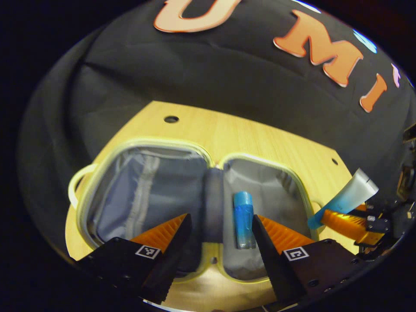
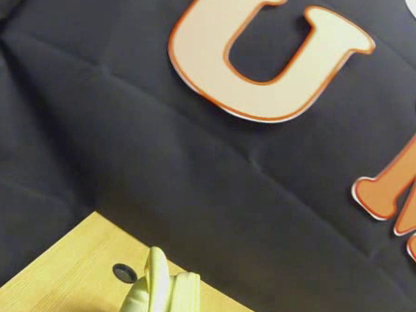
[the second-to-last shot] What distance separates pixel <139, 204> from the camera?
23.3 cm
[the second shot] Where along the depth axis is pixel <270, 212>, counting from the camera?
58.9 cm
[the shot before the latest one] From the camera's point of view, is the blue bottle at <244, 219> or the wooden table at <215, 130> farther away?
The wooden table
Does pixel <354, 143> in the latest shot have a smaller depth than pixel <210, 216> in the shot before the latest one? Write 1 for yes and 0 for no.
0
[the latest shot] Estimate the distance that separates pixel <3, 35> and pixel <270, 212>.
71.9 cm
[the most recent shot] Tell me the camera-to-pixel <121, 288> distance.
48.8 cm
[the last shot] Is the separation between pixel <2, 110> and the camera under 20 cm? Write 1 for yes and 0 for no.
0
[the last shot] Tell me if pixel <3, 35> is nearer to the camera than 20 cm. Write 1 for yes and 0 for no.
0
